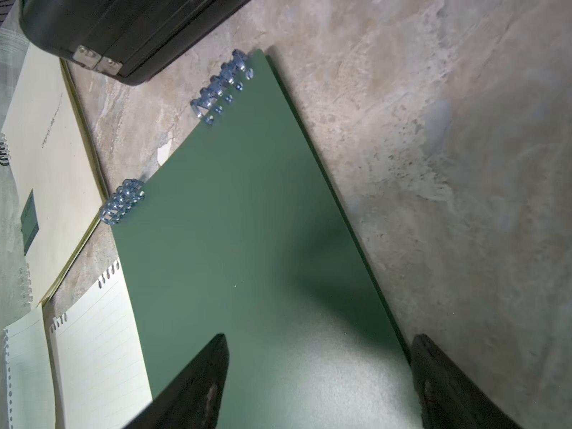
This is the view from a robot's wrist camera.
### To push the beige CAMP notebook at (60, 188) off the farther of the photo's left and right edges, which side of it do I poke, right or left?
left

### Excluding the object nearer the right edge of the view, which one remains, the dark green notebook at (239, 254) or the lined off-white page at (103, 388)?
the lined off-white page

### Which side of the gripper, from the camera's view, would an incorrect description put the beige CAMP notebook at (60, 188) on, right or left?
right

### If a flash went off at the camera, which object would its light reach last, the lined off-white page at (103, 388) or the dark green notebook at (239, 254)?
the lined off-white page

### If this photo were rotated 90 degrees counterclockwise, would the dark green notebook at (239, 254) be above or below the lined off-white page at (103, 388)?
above

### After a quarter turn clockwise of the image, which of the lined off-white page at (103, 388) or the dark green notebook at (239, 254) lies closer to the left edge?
the lined off-white page

